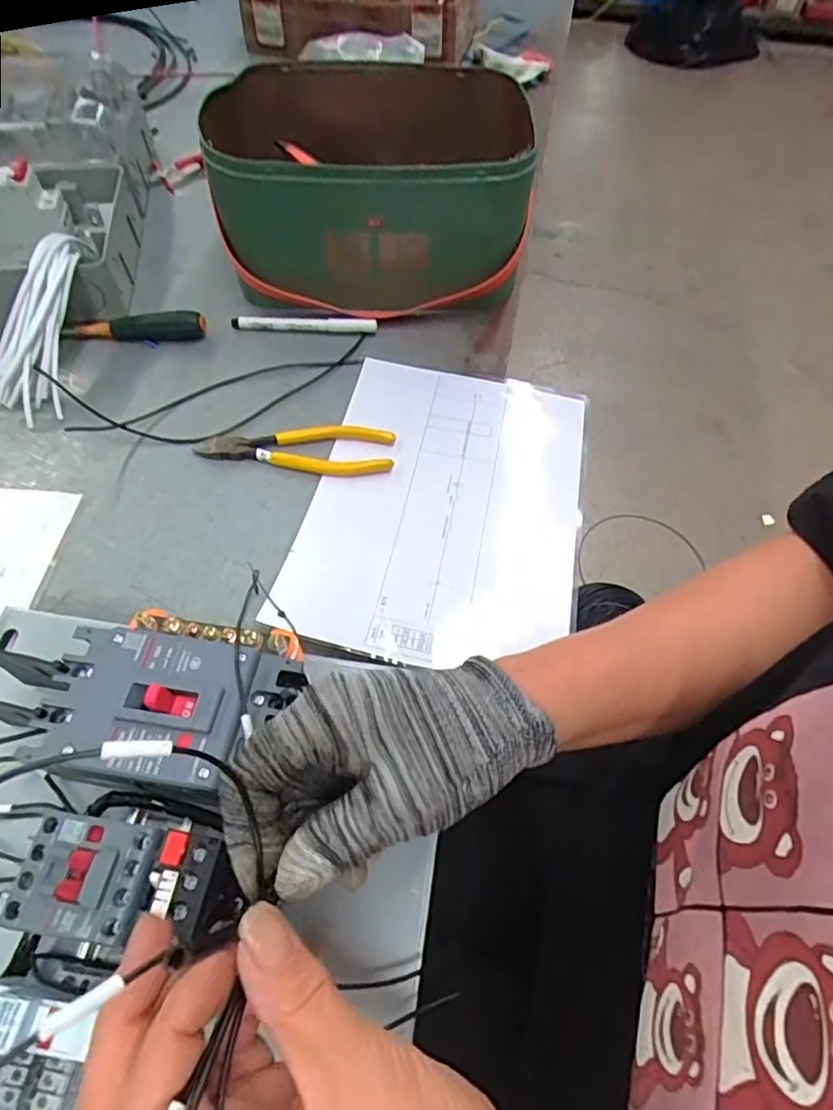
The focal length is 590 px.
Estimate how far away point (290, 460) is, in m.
0.492
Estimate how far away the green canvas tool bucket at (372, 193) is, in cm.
61.3
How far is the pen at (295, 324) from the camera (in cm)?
58.1
